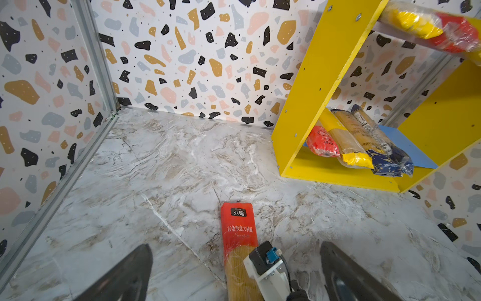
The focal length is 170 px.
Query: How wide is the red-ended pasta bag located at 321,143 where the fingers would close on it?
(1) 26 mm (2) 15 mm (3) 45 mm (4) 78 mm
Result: 4
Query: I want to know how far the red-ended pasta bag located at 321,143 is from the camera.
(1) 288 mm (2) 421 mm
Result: 2
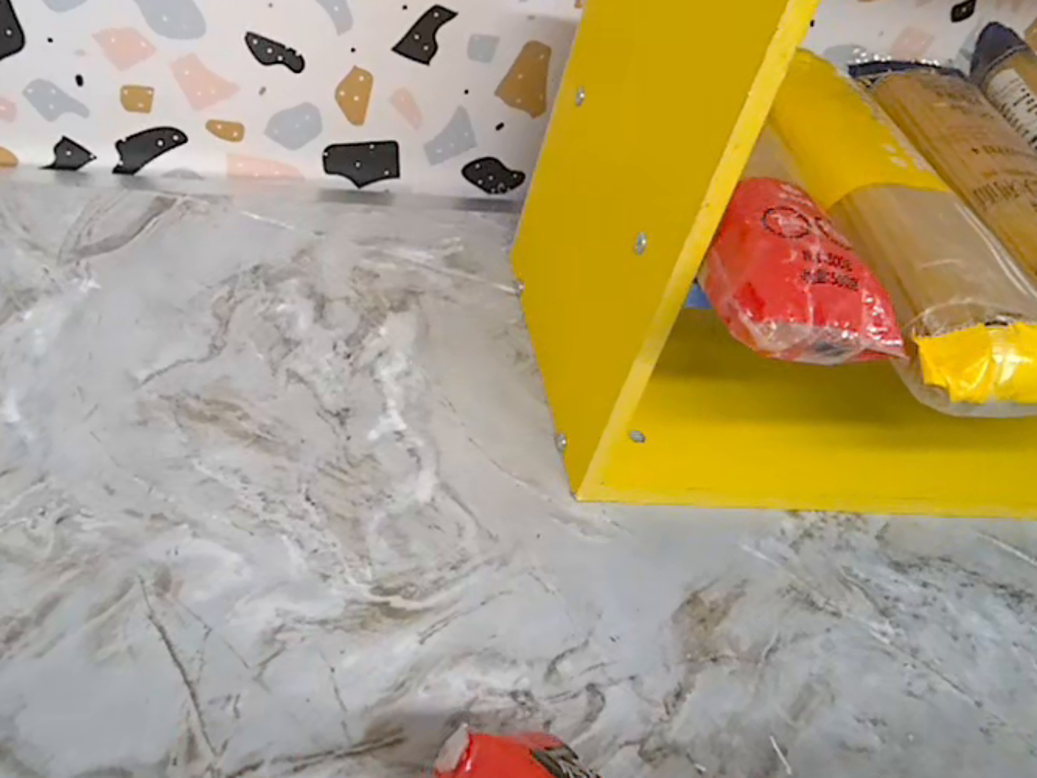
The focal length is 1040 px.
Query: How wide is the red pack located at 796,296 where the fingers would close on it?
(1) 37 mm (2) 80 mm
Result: 2
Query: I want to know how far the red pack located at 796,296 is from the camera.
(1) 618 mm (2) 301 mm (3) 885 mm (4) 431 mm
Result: 4
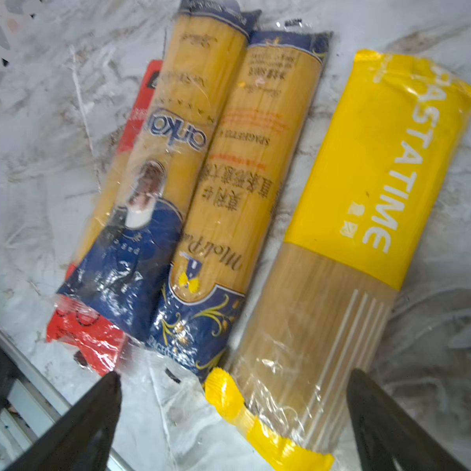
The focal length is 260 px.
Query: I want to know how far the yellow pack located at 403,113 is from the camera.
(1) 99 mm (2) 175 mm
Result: 2
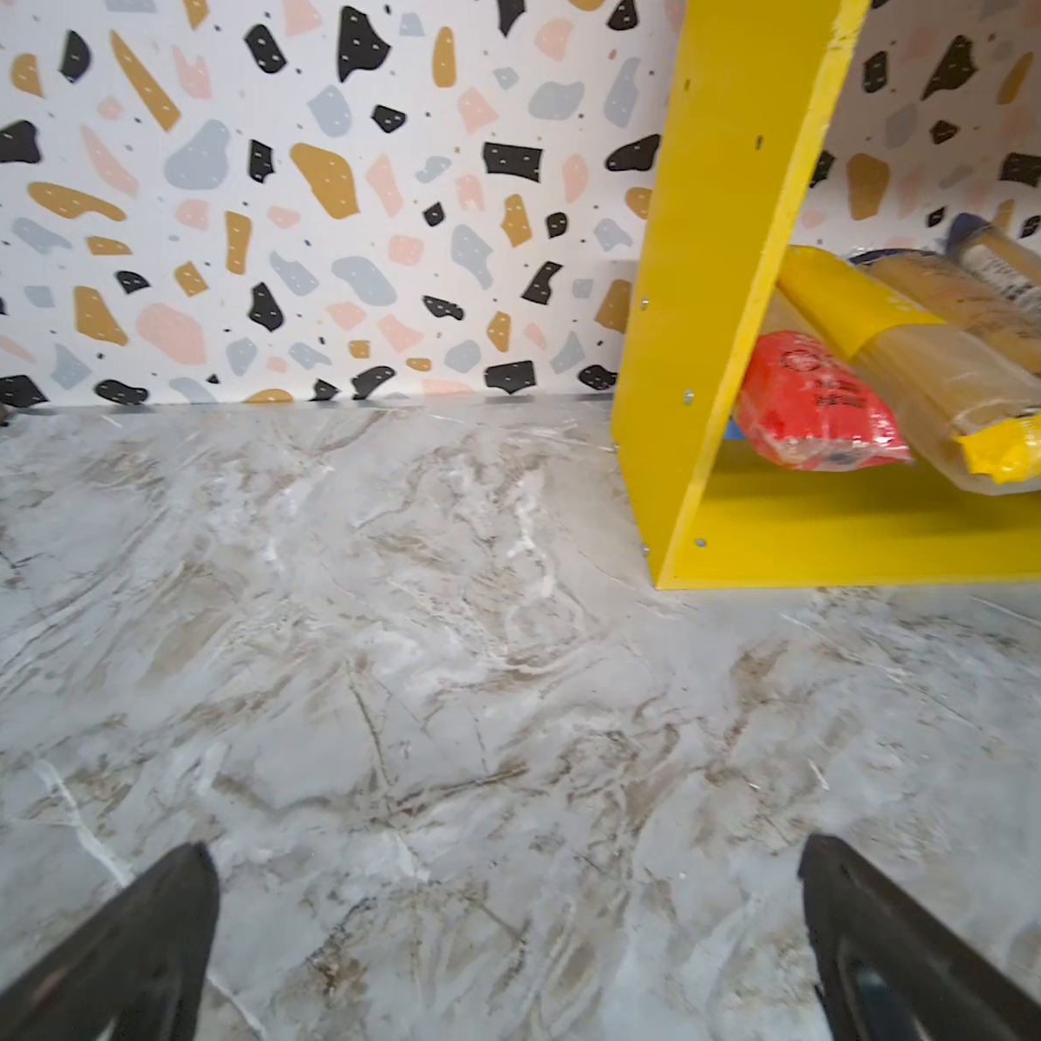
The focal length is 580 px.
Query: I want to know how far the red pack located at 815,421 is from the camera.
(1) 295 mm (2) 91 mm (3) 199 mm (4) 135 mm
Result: 1
